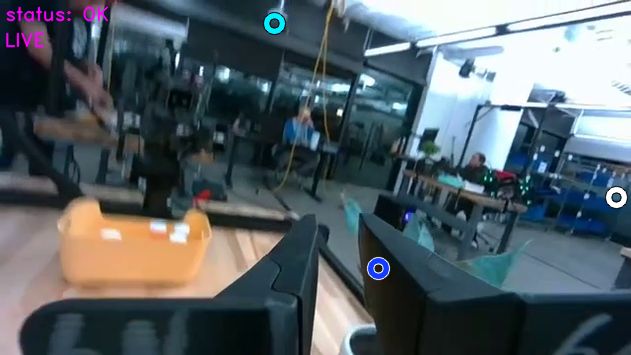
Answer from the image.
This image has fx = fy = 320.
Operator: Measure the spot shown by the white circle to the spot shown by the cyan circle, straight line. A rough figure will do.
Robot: The actual distance between the spot shown by the white circle and the spot shown by the cyan circle is close to 5.6 m.
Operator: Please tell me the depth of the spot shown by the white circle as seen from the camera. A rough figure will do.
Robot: The distance from the camera to the spot shown by the white circle comes out to 4.7 m.
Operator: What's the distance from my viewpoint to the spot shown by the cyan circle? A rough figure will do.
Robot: The picture puts the spot shown by the cyan circle at a depth of 4.4 m.
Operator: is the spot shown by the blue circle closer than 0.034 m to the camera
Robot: no
